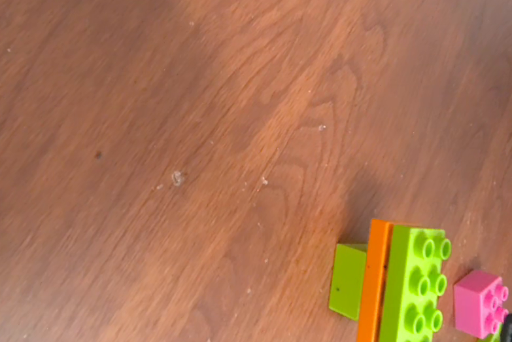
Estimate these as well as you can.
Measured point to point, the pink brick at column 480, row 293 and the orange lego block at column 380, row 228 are 13.5 cm apart.
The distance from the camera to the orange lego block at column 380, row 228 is 21.3 cm.
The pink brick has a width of 3.3 cm.
